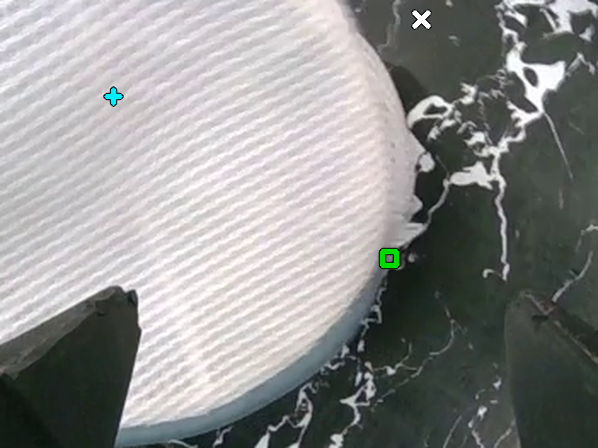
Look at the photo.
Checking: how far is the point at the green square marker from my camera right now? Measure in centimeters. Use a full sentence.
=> The camera is separated from the point at the green square marker by 23.0cm.
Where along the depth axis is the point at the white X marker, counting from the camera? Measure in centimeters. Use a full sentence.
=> The z-distance from the camera to the point at the white X marker is 34.6cm.
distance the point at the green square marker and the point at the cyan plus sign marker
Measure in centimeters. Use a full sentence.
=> The distance of the point at the green square marker from the point at the cyan plus sign marker is about 9.5cm.
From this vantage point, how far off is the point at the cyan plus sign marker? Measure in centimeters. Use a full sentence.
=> The point at the cyan plus sign marker sits 19.0cm from the camera.
